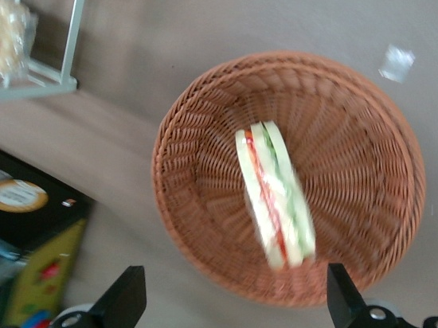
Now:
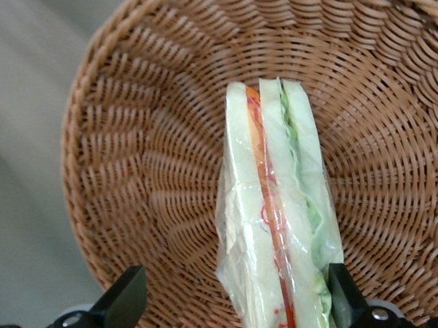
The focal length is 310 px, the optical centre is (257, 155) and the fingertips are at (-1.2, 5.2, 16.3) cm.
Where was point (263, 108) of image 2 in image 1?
[254, 141]
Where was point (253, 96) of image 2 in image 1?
[249, 136]
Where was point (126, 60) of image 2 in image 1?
[179, 132]
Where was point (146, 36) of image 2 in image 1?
[188, 116]
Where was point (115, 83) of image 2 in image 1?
[175, 145]
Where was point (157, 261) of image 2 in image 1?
[219, 245]
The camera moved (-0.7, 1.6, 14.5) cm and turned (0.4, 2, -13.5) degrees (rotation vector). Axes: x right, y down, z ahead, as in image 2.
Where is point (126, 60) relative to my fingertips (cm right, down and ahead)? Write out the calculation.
Match in image 1: (179, 132)
Lens distortion: small
With the camera's turn undone = (179, 132) rotated by (-0.4, -2, 13.5) degrees = (175, 115)
Disparity in y = 115 - 60 = 55 px
Pixels from centre = 115 - 155 = -40 px
Depth = (focal length * move down - pixels from centre * move ahead) / disparity = (310 * 1.6 - (-40) * 14.5) / 55 = (496 - (-580)) / 55 = 1076 / 55 = 19.6 cm
Right of the camera ~ -8.4 cm
Down from the camera ~ -6.1 cm
From the fingertips = (right, down, depth) - fingertips = (-8.4, -6.1, 19.6) - (-1.2, 5.2, 16.3) = (-7.2, -11.3, 3.3) cm
Between the fingers? no
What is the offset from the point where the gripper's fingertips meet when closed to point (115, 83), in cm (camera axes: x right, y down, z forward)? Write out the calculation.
Match in image 1: (175, 145)
Lens distortion: small
With the camera's turn undone = (175, 145) rotated by (-0.4, -2, 13.5) degrees = (168, 127)
Disparity in x = 168 - 115 = 53 px
Pixels from centre = 168 - 257 = -89 px
Depth = (focal length * move right - pixels from centre * move ahead) / disparity = (310 * (-0.7) - (-89) * 14.5) / 53 = (-217 - (-1290.5)) / 53 = 1073.5 / 53 = 20.3 cm
Right of the camera = (x - centre x) * depth / focal length = (115 - 257) * 20.3 / 310 = -9.3 cm
Down from the camera = (y - centre y) * depth / focal length = (83 - 155) * 20.3 / 310 = -4.7 cm
From the fingertips = (right, down, depth) - fingertips = (-9.3, -4.7, 20.3) - (-1.2, 5.2, 16.3) = (-8.1, -9.9, 4.0) cm
Between the fingers? no
